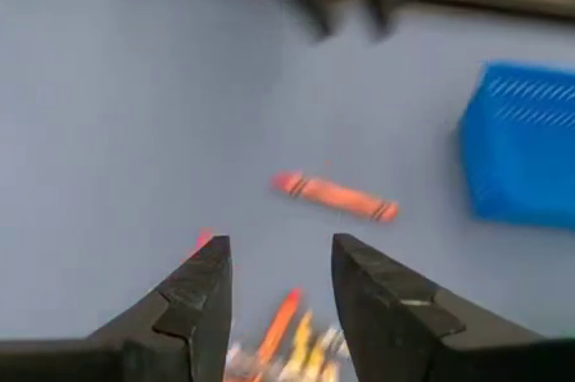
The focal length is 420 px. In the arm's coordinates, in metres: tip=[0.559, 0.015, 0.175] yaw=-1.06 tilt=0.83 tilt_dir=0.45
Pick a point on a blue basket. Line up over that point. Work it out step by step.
Blue basket: at (556, 124)
Spot straight below the gripper: (238, 342)
Gap right in the picture ~ 0.267 m
Gap up in the picture ~ 0.174 m
Picture right, in the arm's axes = (cos(yaw), sin(yaw)) = (cos(-1.06), sin(-1.06)) = (0.489, -0.872)
Picture up, in the arm's axes = (-sin(yaw), cos(yaw)) = (0.872, 0.489)
Move = gap right * picture right + gap up * picture up = 0.267 * (0.489, -0.872) + 0.174 * (0.872, 0.489) = (0.282, -0.148) m
Goal = tip + move = (0.559, 0.015) + (0.282, -0.148) = (0.841, -0.133) m
Distance to move = sqrt(0.282**2 + (-0.148)**2) = 0.318 m
Already lined up (within 0.02 m)? 0.318 >= 0.02, so no
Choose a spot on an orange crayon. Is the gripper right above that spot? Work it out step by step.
Orange crayon: at (316, 190)
Spot straight below the gripper: (238, 342)
Gap right in the picture ~ 0.057 m
Gap up in the picture ~ 0.107 m
Picture right, in the arm's axes = (cos(yaw), sin(yaw)) = (cos(-1.06), sin(-1.06)) = (0.489, -0.872)
Picture up, in the arm's axes = (-sin(yaw), cos(yaw)) = (0.872, 0.489)
Move = gap right * picture right + gap up * picture up = 0.057 * (0.489, -0.872) + 0.107 * (0.872, 0.489) = (0.121, 0.003) m
Goal = tip + move = (0.559, 0.015) + (0.121, 0.003) = (0.680, 0.018) m
Distance to move = sqrt(0.121**2 + 0.003**2) = 0.121 m
Lined up (within 0.02 m)? 0.121 >= 0.02, so no
